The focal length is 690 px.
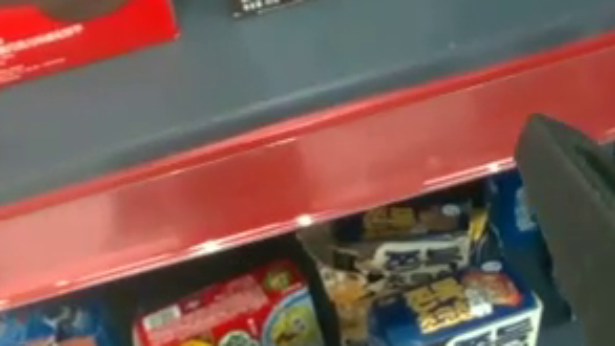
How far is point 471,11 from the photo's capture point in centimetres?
29.2

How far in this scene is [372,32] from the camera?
0.29 meters

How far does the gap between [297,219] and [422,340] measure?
0.24 metres

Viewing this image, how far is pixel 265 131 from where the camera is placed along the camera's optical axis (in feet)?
0.85

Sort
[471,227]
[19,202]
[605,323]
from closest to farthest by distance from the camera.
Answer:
[605,323], [19,202], [471,227]

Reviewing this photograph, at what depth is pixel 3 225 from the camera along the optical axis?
0.25m

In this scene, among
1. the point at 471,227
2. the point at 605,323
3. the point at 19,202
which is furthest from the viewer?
the point at 471,227

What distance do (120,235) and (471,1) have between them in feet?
0.55

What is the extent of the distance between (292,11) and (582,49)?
4.45 inches

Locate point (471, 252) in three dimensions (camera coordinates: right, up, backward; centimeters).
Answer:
(11.7, -5.9, -54.1)

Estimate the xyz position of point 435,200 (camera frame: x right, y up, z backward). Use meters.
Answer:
(0.095, -0.021, -0.559)

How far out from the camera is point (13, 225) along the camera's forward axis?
0.821 ft

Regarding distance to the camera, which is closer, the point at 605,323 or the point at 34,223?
the point at 605,323

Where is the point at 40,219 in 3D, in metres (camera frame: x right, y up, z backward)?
(-0.100, -0.017, -0.251)

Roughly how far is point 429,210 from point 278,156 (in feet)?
1.01

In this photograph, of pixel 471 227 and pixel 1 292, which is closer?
pixel 1 292

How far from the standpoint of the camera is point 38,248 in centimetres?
25.5

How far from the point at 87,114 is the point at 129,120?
20mm

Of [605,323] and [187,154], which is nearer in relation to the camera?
[605,323]

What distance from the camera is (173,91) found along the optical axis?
27.8 cm

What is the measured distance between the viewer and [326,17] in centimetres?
30.0

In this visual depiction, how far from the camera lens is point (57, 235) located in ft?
0.84

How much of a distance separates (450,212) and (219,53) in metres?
0.30
